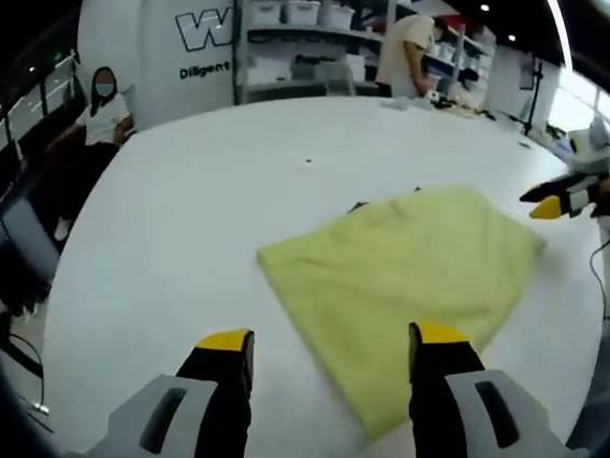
<question>I'd like to know which is nearer the camera: the spot at pixel x=336, y=266 or the spot at pixel x=309, y=309.</question>
<answer>Pretty sure it's the spot at pixel x=309, y=309.</answer>
<question>I'd like to know which is nearer the camera: the spot at pixel x=240, y=318 or the spot at pixel x=456, y=118.</question>
<answer>Pretty sure it's the spot at pixel x=240, y=318.</answer>
<question>I'd like to know which is nearer the camera: the spot at pixel x=256, y=399 or the spot at pixel x=264, y=301.</question>
<answer>Pretty sure it's the spot at pixel x=256, y=399.</answer>
<question>Find the distance between the yellow garment located at x=405, y=276 and the camera.</question>
<answer>About 20.5 centimetres from the camera.</answer>
<question>Are the camera and the spot at pixel x=415, y=281 separated by more than 50 centimetres?</question>
<answer>No</answer>
